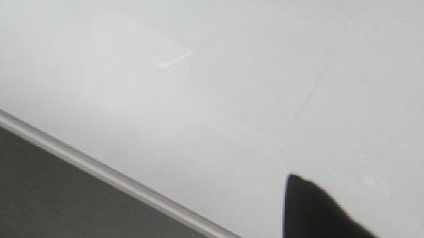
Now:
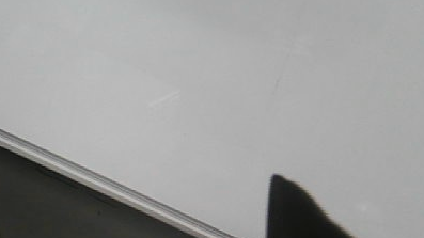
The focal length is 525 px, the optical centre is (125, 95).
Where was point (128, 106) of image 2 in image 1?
[148, 102]
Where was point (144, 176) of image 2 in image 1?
[160, 173]
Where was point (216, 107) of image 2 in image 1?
[242, 112]
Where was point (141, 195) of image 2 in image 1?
[155, 191]
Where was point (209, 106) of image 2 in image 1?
[235, 110]
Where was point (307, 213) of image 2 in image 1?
on the gripper
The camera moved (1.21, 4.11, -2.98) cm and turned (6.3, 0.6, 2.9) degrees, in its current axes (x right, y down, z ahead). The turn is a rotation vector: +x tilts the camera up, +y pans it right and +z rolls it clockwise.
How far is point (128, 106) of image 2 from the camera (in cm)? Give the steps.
Same point in image 1: (148, 102)
Lens distortion: small
Corrected for the turn = (148, 102) rotated by (-6.3, -0.6, -2.9) degrees = (144, 159)
Shift in y = 159 - 106 = 53 px
Pixels from centre = 159 - 95 = 64 px
Depth = (focal length * move down - pixels from centre * move ahead) / shift = (525 * 4.11 - 64 * (-2.98)) / 53 = (2157.75 - (-190.72)) / 53 = 2348.47 / 53 = 44.3 cm
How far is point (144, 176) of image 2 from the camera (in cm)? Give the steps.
Same point in image 1: (160, 173)
Lens distortion: small
Corrected for the turn = (160, 173) rotated by (-6.3, -0.6, -2.9) degrees = (161, 231)
Shift in y = 231 - 176 = 55 px
Pixels from centre = 231 - 95 = 136 px
Depth = (focal length * move down - pixels from centre * move ahead) / shift = (525 * 4.11 - 136 * (-2.98)) / 55 = (2157.75 - (-405.28)) / 55 = 2563.03 / 55 = 46.6 cm
